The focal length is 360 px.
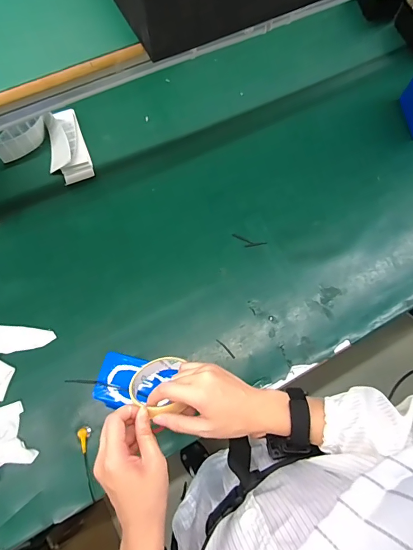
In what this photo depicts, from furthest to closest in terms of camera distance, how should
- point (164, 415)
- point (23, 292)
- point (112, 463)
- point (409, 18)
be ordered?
1. point (409, 18)
2. point (23, 292)
3. point (164, 415)
4. point (112, 463)

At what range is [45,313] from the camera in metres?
0.771

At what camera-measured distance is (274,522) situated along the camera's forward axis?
1.112ft

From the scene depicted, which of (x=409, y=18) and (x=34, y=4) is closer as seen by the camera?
(x=34, y=4)

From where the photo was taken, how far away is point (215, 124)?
97.8 cm

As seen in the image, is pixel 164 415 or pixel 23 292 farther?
pixel 23 292

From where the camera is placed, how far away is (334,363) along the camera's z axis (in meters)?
1.749

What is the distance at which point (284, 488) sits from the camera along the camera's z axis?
386mm

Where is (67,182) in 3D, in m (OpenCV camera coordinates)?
(-0.337, -0.227, 0.875)

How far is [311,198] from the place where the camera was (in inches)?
34.96

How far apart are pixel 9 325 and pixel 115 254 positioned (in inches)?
10.05

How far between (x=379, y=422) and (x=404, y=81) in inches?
38.35

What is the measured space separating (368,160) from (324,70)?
0.921ft

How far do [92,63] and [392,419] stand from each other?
543mm

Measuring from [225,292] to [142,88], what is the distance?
22.57 inches

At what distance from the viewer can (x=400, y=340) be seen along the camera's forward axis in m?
1.634

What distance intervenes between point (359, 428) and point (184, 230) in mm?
540

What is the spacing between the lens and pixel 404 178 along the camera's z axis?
0.903 m

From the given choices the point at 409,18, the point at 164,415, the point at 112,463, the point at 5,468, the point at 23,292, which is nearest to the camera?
the point at 112,463

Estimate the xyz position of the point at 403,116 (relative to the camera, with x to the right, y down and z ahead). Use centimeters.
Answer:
(54.4, -43.9, 94.5)

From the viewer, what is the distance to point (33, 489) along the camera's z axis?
2.238ft

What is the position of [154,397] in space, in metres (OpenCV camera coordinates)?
(-0.062, 0.144, 0.447)

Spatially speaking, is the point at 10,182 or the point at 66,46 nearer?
the point at 66,46
